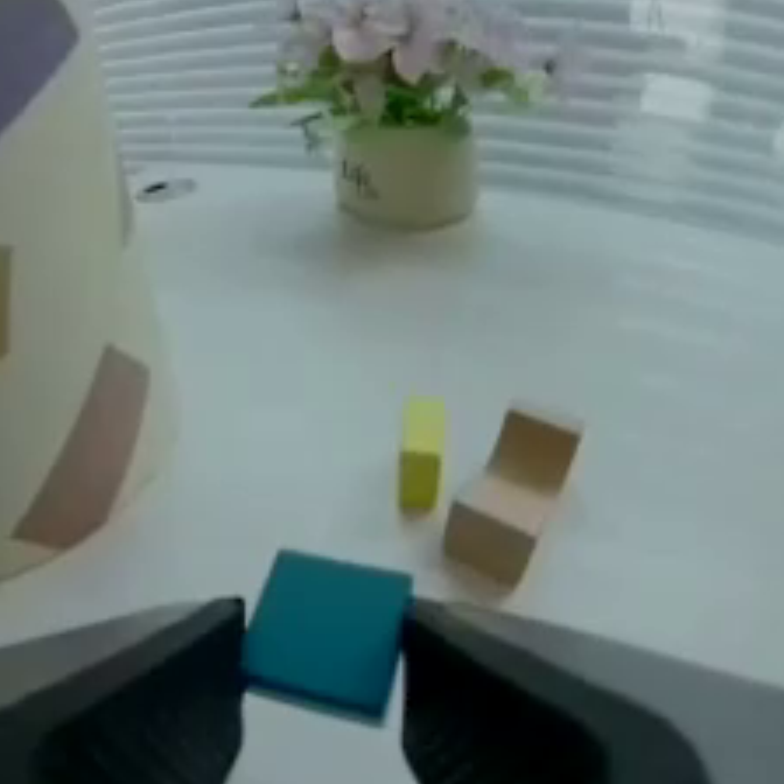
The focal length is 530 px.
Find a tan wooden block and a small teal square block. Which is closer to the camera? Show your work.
Tan wooden block: at (512, 498), depth ≈ 16.9 cm
Small teal square block: at (334, 631), depth ≈ 10.6 cm
Comparison: 10.6 < 16.9
Closer to the camera: small teal square block
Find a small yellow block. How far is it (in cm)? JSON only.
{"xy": [425, 453], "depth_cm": 18.2}
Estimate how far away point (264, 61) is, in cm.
51.0
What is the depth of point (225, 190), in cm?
51.3
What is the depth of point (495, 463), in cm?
18.6
